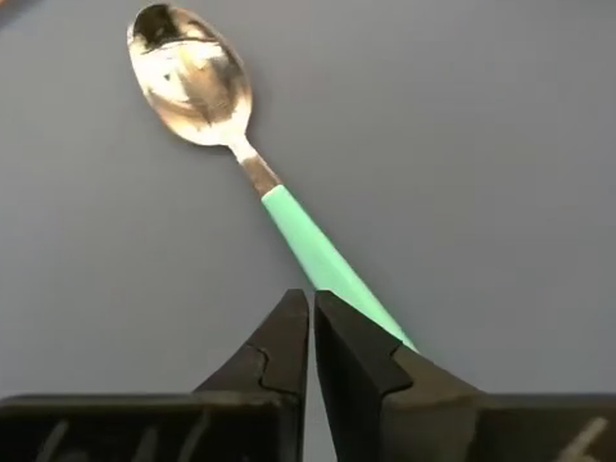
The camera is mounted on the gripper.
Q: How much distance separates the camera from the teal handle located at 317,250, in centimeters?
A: 15.8
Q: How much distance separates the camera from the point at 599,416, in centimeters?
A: 3.7
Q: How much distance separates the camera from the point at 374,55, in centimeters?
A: 16.5
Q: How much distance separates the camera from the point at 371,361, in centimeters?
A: 6.9
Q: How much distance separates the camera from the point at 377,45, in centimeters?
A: 16.5
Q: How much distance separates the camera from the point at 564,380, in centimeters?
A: 15.7
